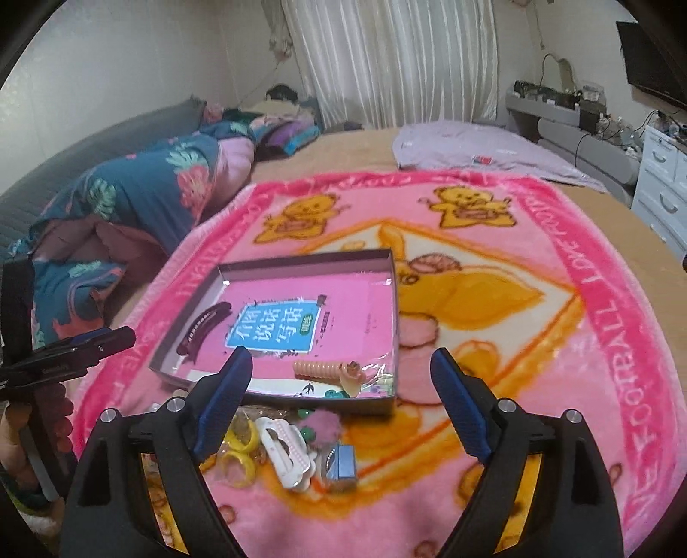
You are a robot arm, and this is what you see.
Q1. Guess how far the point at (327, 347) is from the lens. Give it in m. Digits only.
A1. 0.296

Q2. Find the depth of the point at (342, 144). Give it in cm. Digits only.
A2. 120.3

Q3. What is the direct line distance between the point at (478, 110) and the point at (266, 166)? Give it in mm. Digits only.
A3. 2307

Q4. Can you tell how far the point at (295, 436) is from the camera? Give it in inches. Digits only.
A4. 7.7

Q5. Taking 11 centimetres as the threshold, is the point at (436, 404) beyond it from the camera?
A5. Yes.

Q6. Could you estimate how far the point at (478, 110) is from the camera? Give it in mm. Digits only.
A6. 2001

